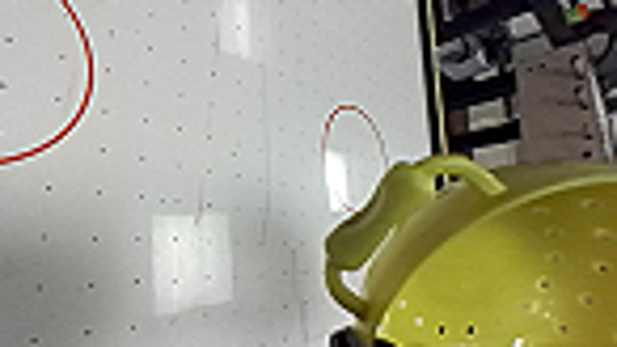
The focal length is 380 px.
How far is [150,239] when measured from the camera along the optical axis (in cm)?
24.4

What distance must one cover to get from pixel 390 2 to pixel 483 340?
1.702 ft

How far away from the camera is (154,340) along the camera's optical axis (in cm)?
23.5

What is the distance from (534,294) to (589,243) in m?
0.03

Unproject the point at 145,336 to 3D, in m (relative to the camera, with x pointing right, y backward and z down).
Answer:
(-0.101, -0.232, 0.101)

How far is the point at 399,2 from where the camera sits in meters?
0.60

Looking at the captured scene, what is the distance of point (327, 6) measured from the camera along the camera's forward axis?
0.45 metres

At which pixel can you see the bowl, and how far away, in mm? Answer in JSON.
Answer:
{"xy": [509, 268], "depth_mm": 172}

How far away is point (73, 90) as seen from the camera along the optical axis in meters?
0.22

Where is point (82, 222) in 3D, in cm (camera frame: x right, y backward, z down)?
(-13.0, -21.4, 2.8)

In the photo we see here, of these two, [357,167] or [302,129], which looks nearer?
[302,129]

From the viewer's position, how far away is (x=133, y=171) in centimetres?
24.1

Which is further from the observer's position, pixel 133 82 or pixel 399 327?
pixel 133 82

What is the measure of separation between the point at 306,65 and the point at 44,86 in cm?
24.6

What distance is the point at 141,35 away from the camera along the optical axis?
0.26 metres

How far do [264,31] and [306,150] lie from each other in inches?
4.61

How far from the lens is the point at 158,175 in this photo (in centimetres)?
25.5

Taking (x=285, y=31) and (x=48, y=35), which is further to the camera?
(x=285, y=31)
